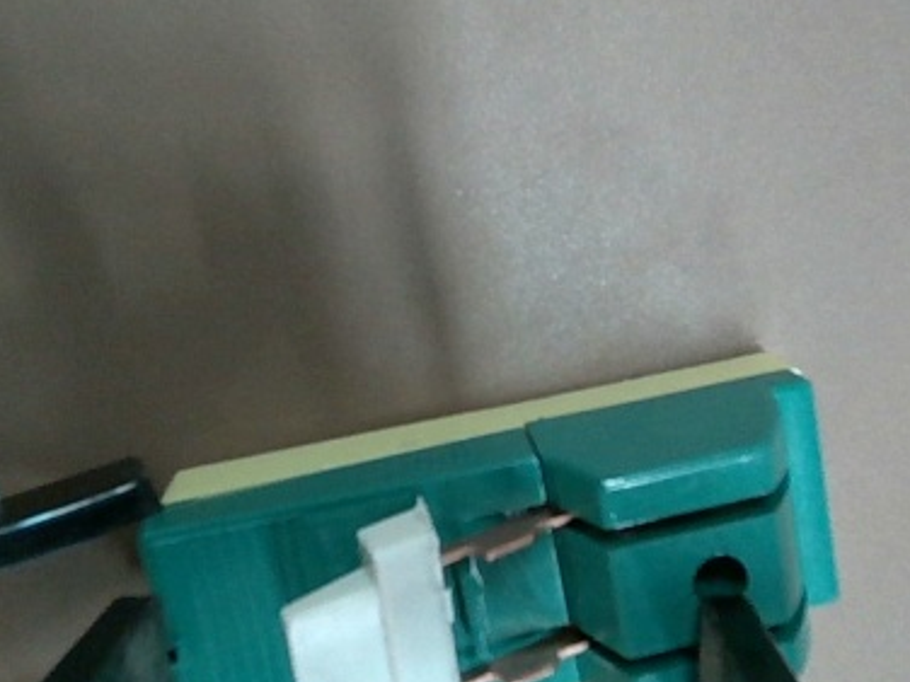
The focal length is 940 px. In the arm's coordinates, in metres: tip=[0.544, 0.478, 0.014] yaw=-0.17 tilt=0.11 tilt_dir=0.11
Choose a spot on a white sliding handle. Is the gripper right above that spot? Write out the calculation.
White sliding handle: at (390, 637)
Going straight down, the gripper lands at: (428, 629)
Offset right in the picture: about -0.006 m
Offset up in the picture: about 0.009 m
Picture right, in the arm's axes = (cos(yaw), sin(yaw)) = (cos(-0.17), sin(-0.17)) = (0.986, -0.169)
Picture up, in the arm's axes = (-sin(yaw), cos(yaw)) = (0.169, 0.986)
Move = offset right * picture right + offset up * picture up = -0.006 * (0.986, -0.169) + 0.009 * (0.169, 0.986) = (-0.004, 0.010) m
Goal = tip + move = (0.544, 0.478) + (-0.004, 0.010) = (0.540, 0.488) m
Distance to move = sqrt((-0.004)^2 + 0.010^2) = 0.011 m
Lined up (within 0.02 m)? 0.011 < 0.02, so yes
